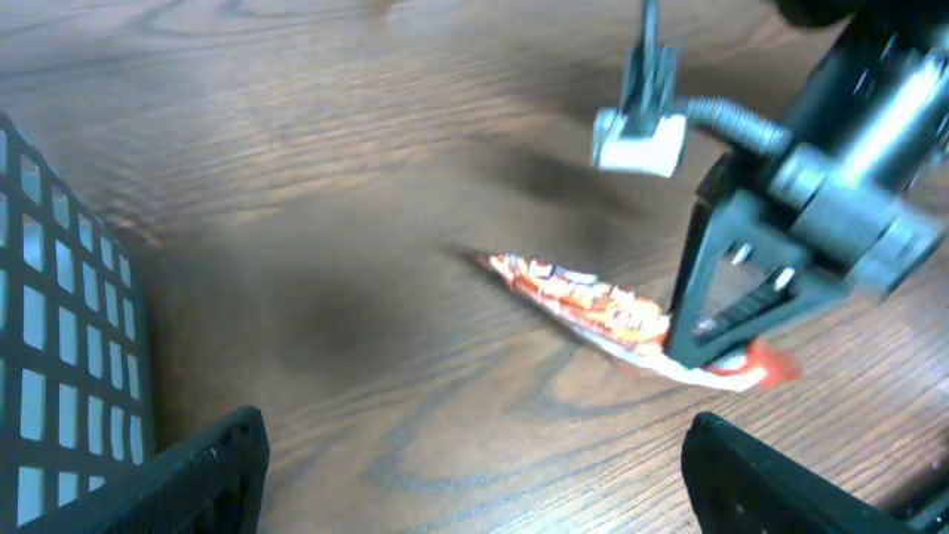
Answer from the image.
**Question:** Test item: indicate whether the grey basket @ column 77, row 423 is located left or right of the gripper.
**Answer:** left

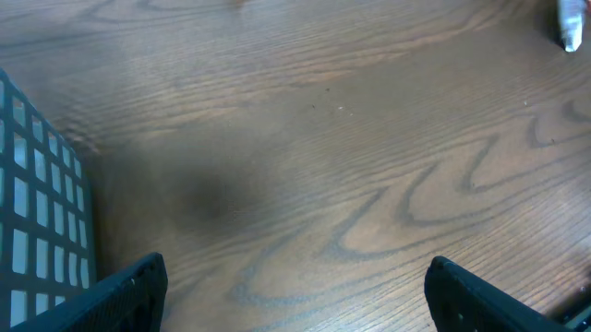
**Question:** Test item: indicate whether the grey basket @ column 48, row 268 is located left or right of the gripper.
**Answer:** left

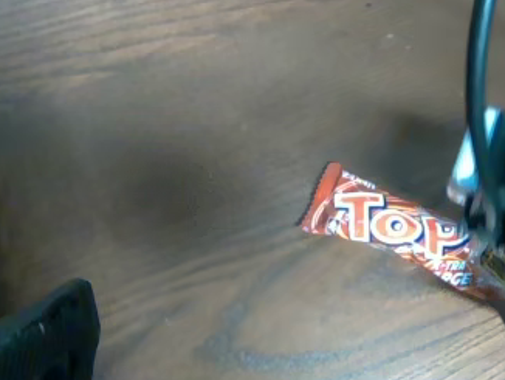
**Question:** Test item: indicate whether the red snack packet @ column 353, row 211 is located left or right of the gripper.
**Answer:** right

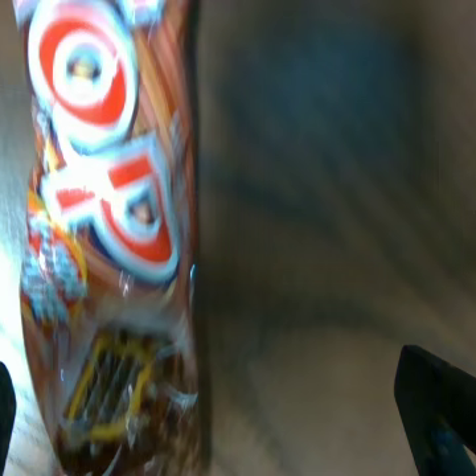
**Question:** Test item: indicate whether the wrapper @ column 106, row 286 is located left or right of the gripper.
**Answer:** left

